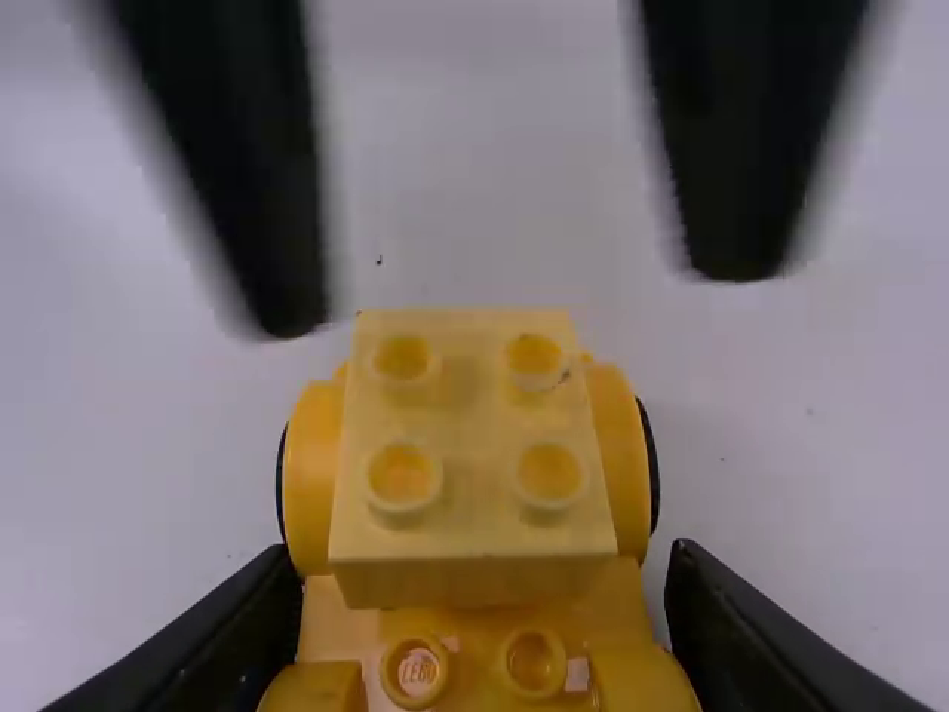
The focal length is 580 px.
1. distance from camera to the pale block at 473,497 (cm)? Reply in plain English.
In camera coordinates, the pale block at 473,497 has a depth of 7.2 centimetres.
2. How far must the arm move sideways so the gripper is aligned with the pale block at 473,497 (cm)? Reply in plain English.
I need to move sideways to line up with the pale block at 473,497, and the move is 0.1 centimetres to the left.
